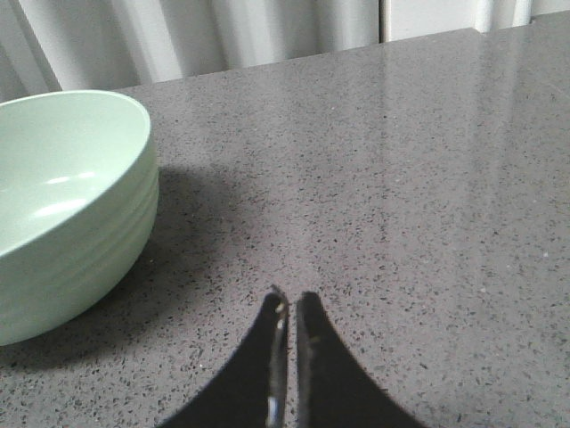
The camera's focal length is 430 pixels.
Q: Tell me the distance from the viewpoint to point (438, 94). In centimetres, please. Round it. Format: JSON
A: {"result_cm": 44}
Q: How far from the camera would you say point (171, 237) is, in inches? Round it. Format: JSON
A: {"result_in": 13}
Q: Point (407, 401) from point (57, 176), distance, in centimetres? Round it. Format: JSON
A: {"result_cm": 30}
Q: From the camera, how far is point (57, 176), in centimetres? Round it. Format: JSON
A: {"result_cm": 35}
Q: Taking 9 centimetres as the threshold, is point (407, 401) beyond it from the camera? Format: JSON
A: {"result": true}
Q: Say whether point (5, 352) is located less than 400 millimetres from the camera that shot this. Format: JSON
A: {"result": true}
